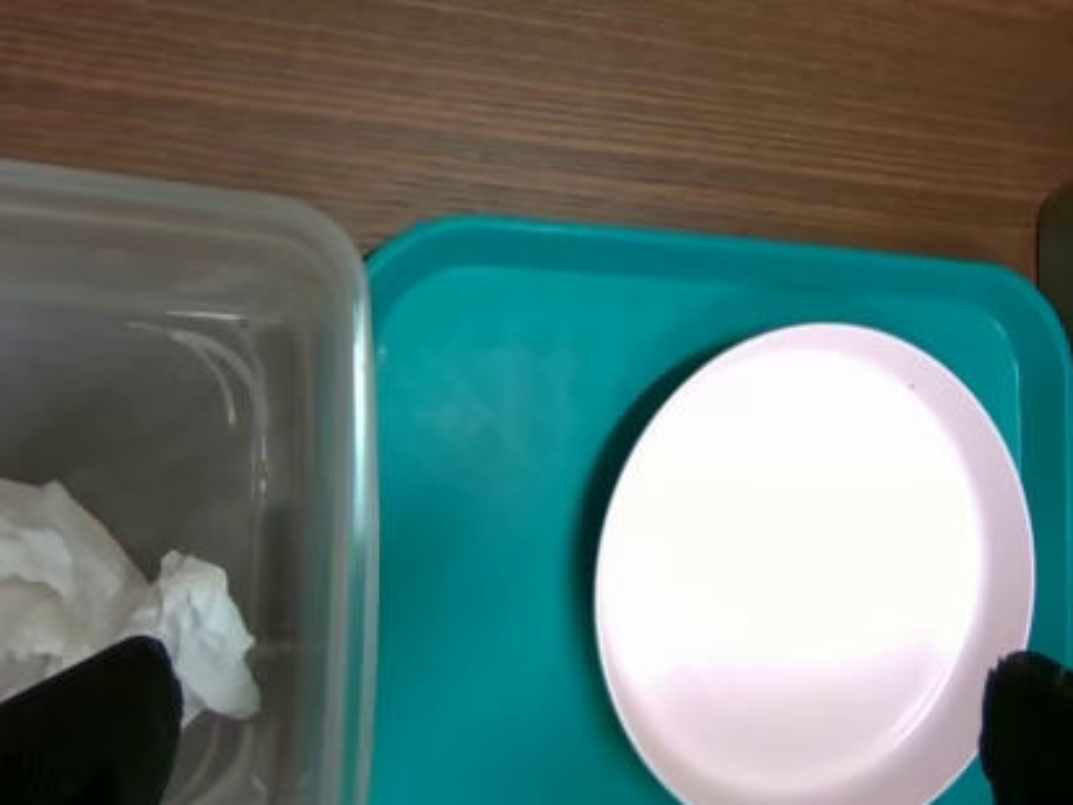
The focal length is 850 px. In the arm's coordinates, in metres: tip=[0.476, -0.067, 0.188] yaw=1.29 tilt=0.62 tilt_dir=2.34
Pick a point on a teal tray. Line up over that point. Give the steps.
Teal tray: pixel (549, 323)
Going straight down, the gripper lands at: (382, 530)
Gap right in the image ≈ 0.055 m
Gap up in the image ≈ 0.071 m
Image right, in the arm's axes = (cos(yaw), sin(yaw)) = (cos(1.29), sin(1.29)) = (0.277, 0.961)
Image up, in the arm's axes = (-sin(yaw), cos(yaw)) = (-0.961, 0.277)
Move = gap right × image right + gap up × image up = 0.055 × (0.277, 0.961) + 0.071 × (-0.961, 0.277) = (-0.053, 0.073) m
Target = tip + move = (0.476, -0.067) + (-0.053, 0.073) = (0.423, 0.006) m
Length of the move = √((-0.053)² + 0.073²) = 0.090 m
Lined up before moving (within 0.02 m)? 0.090 ≥ 0.02, so no
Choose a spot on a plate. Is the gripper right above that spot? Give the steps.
Plate: pixel (817, 577)
Going straight down, the gripper lands at: (382, 530)
Gap right in the image ≈ 0.163 m
Gap up in the image ≈ -0.022 m
Image right, in the arm's axes = (cos(yaw), sin(yaw)) = (cos(1.29), sin(1.29)) = (0.277, 0.961)
Image up, in the arm's axes = (-sin(yaw), cos(yaw)) = (-0.961, 0.277)
Move = gap right × image right + gap up × image up = 0.163 × (0.277, 0.961) + (-0.022) × (-0.961, 0.277) = (0.066, 0.151) m
Target = tip + move = (0.476, -0.067) + (0.066, 0.151) = (0.542, 0.084) m
Length of the move = √(0.066² + 0.151²) = 0.165 m
Lined up (within 0.02 m)? 0.165 ≥ 0.02, so no
